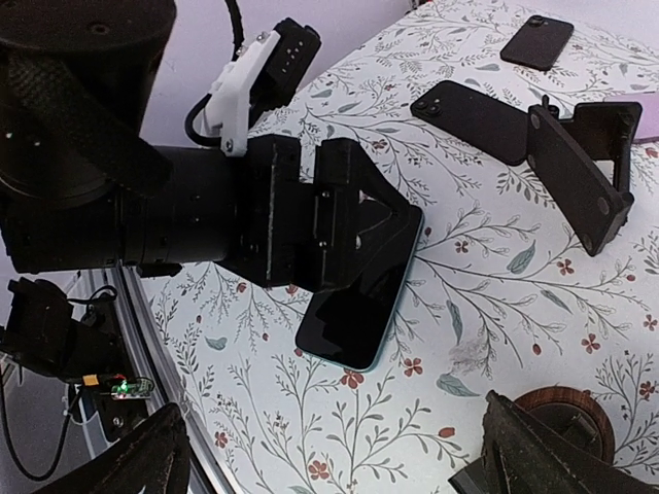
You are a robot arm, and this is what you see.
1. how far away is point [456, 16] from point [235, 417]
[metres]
Best guess: 0.618 m.
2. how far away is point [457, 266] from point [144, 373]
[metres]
Best guess: 0.327 m.
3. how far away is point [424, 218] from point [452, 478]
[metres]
Best guess: 0.208 m.
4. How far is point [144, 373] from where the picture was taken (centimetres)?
I'd say 32.2 cm.
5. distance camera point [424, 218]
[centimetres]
Maybe 29.8 cm.
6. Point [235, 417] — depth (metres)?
Depth: 0.264 m.
